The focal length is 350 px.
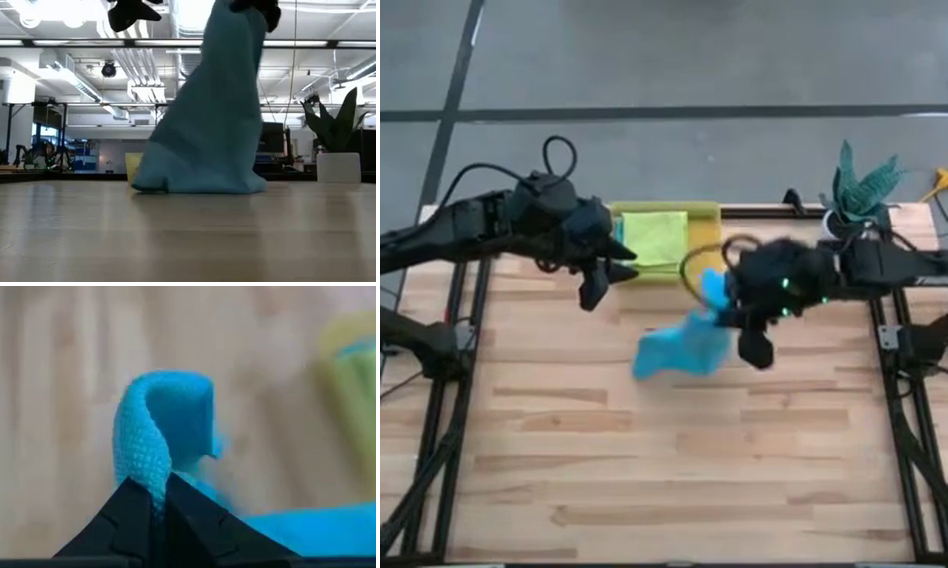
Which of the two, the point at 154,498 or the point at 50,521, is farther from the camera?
the point at 50,521

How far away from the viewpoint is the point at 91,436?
0.406 meters

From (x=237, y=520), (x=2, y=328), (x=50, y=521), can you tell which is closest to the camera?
(x=237, y=520)

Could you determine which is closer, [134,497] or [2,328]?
[134,497]

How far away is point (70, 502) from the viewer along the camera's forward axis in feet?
1.221

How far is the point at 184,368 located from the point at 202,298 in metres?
0.116

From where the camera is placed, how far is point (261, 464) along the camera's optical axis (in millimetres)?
392

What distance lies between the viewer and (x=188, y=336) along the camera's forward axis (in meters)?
0.466

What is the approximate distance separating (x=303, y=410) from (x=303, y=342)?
95 millimetres

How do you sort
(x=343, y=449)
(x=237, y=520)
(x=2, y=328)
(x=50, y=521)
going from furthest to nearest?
(x=2, y=328) > (x=343, y=449) > (x=50, y=521) > (x=237, y=520)

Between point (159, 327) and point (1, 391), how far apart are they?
226mm

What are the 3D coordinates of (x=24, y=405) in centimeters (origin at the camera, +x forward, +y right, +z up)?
(42.4, -20.7, 2.8)

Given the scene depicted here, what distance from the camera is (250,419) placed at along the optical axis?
1.361ft

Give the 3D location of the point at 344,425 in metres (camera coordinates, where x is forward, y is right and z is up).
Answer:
(0.403, 0.162, 0.001)

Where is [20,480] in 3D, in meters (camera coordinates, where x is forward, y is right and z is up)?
(0.382, -0.191, -0.062)

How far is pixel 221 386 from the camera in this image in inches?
17.06

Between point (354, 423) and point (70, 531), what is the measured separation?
11.97 inches

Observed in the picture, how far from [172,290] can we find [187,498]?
0.467m

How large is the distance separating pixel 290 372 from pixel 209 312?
133mm

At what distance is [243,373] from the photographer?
0.441 m

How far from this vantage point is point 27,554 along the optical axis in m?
0.348

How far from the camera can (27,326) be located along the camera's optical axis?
0.480 meters

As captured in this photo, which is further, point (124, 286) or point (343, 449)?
point (124, 286)
